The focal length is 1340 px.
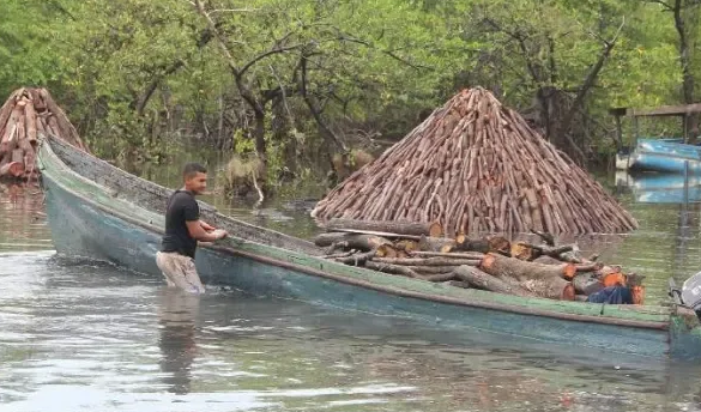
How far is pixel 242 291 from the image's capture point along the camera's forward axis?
14.4 meters

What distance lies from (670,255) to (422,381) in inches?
427

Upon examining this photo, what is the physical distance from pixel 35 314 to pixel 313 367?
366cm

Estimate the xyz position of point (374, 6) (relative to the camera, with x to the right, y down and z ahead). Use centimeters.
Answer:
(62, -517, 3449)

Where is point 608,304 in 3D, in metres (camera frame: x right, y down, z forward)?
(2.12, 0.81, 11.03)

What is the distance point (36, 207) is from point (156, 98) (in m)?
22.7

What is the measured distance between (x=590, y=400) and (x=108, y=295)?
257 inches

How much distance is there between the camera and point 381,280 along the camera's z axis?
1286cm

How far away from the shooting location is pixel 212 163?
46.1m

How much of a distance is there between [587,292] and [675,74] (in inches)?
1277

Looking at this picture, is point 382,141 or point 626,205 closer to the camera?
point 626,205

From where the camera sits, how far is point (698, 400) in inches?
367

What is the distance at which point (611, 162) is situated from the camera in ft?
174

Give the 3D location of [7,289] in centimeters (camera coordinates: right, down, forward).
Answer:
(-376, 91, 1463)

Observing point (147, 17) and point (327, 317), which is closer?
point (327, 317)

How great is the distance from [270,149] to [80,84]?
1201 centimetres

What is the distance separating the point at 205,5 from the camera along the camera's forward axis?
30.7 metres

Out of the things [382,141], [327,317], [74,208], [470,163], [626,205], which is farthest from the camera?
[382,141]

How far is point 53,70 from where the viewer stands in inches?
2299

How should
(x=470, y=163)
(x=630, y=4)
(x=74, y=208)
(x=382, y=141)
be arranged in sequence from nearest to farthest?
1. (x=74, y=208)
2. (x=470, y=163)
3. (x=382, y=141)
4. (x=630, y=4)

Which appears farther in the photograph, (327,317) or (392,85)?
(392,85)

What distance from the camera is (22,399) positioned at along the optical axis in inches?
351

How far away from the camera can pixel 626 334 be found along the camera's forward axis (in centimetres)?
1079
